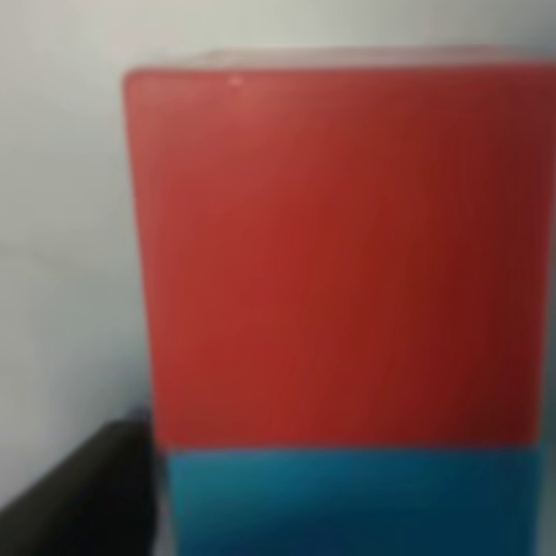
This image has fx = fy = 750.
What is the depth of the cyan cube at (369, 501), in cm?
9.2
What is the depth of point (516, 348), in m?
0.085
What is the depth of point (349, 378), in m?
0.086
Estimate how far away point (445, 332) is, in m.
0.084
